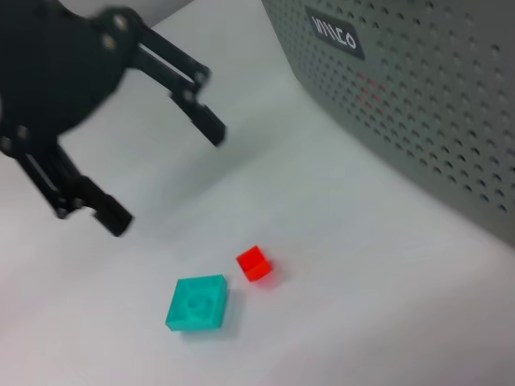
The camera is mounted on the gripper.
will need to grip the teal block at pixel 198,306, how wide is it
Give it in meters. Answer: 0.033 m
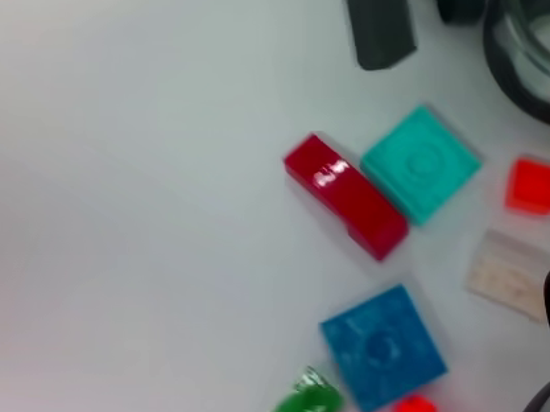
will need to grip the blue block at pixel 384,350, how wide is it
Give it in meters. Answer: 0.031 m
